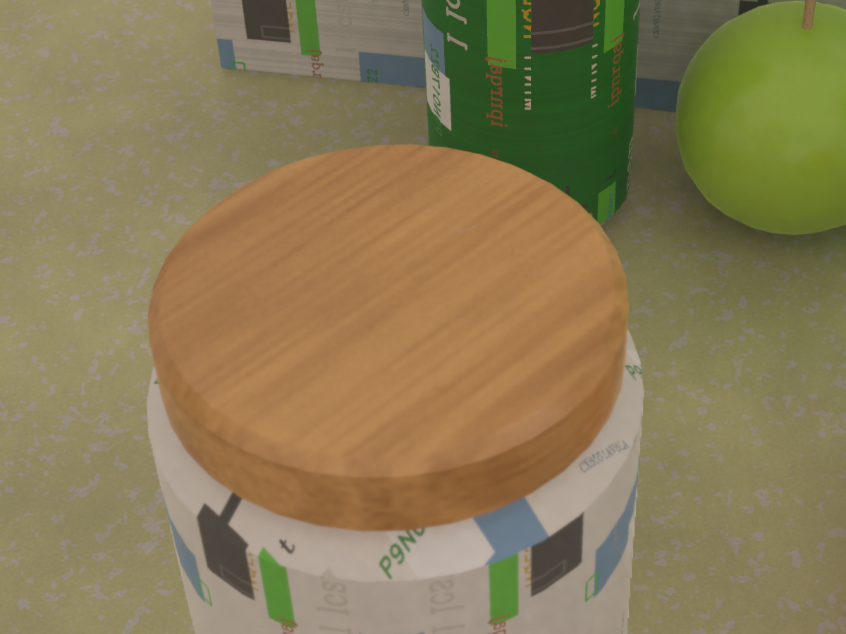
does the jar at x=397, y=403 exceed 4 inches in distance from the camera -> Yep
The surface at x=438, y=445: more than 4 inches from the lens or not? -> Yep
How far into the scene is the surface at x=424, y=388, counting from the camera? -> 8.8 inches
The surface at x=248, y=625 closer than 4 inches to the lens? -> Nope
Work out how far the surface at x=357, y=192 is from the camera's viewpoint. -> 10.0 inches
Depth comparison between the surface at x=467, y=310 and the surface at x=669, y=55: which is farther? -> The surface at x=669, y=55
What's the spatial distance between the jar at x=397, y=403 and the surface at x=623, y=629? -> 3.0 inches
